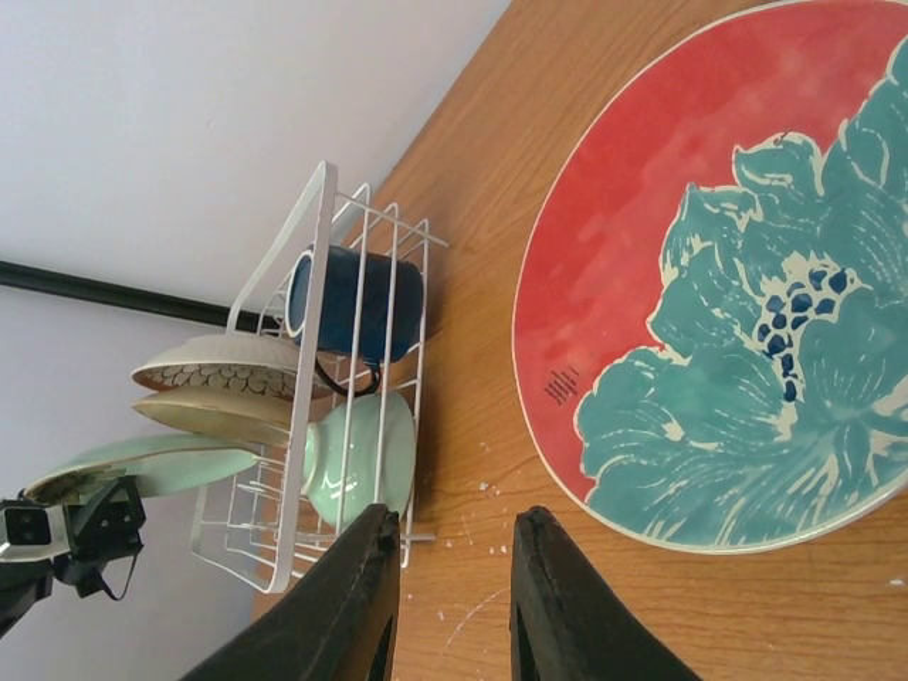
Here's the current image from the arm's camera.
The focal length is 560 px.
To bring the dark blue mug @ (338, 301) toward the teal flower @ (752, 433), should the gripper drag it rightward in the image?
yes
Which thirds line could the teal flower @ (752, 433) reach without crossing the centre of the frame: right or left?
right
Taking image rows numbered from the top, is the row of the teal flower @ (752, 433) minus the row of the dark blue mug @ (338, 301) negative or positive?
positive
